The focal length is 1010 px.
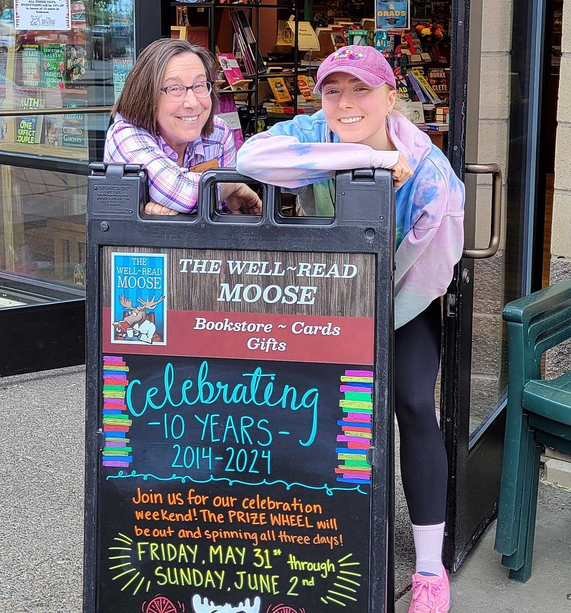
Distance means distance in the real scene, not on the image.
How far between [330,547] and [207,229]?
0.77 meters

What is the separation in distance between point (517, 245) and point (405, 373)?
44.8 inches

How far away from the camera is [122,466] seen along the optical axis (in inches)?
92.6

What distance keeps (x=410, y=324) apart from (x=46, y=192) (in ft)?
9.56

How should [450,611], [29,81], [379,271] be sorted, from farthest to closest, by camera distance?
[29,81] → [450,611] → [379,271]

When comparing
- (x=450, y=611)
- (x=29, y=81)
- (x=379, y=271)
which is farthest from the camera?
(x=29, y=81)

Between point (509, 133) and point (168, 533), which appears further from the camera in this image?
point (509, 133)

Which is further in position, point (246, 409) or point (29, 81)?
point (29, 81)

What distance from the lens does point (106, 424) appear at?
2.35 m

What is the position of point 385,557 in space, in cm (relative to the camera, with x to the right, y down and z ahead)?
(22, 56, 228)

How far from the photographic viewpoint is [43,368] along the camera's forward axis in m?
4.66

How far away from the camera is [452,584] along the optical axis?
296 centimetres

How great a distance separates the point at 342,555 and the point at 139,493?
1.61 feet

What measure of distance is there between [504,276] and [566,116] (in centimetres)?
61

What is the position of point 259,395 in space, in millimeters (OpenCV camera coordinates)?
(-59, 203, 2303)

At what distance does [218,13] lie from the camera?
6703 millimetres

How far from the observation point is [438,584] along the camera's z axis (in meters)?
2.63

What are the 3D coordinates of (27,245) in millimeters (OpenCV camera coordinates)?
(-1272, -301, 4933)

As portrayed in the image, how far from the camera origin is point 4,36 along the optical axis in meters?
4.53

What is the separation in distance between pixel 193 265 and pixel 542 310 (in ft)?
3.82

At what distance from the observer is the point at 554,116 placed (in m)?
7.96

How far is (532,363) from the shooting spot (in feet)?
9.44

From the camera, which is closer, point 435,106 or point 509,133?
point 509,133
